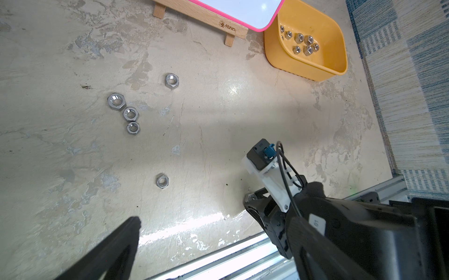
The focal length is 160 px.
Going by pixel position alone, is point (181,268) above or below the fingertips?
below

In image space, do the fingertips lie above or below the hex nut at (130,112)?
below

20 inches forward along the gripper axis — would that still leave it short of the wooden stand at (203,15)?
no

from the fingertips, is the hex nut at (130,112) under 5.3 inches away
no

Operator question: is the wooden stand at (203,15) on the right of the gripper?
no

